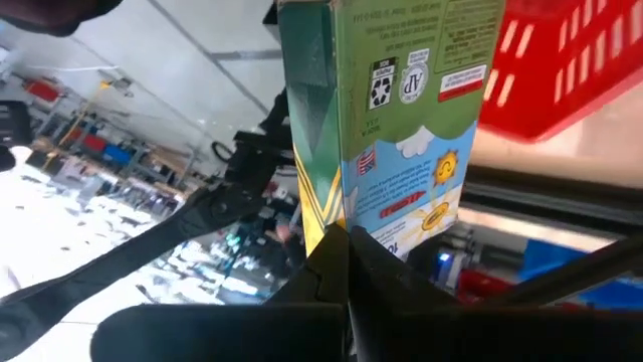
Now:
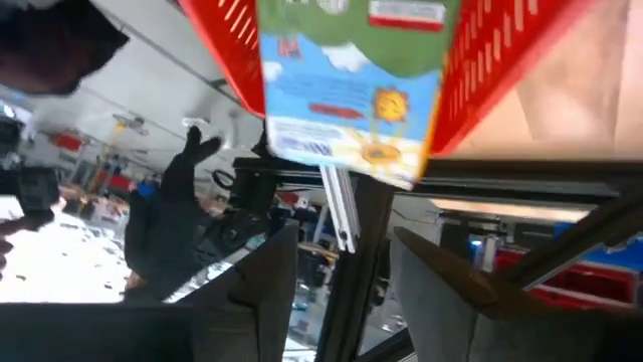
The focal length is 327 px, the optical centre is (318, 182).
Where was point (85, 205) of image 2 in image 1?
[52, 160]
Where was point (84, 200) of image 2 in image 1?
[52, 154]
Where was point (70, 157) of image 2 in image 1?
[44, 107]
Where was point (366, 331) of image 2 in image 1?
hidden
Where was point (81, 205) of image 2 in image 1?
[48, 160]
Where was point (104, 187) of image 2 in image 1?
[77, 145]
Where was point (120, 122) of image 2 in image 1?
[105, 79]
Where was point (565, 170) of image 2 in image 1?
[594, 192]
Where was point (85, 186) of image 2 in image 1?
[56, 140]
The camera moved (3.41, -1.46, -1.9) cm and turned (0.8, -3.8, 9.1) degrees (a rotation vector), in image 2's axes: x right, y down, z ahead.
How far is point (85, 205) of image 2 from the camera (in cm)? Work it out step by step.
Same point in image 1: (52, 160)
Lens distortion: small
With the camera's turn undone = (52, 160) rotated by (-0.8, 3.8, -9.1) degrees = (86, 204)
Disparity in x = 86 − 85 = 1 px, too small to triangulate
Estimated depth ≈ 367.4 cm
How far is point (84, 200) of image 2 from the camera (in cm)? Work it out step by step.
Same point in image 1: (52, 154)
Lens distortion: small
With the camera's turn undone = (52, 154) rotated by (-0.8, 3.8, -9.1) degrees = (86, 198)
Disparity in x = 86 − 84 = 2 px, too small to triangulate
Estimated depth ≈ 366.0 cm
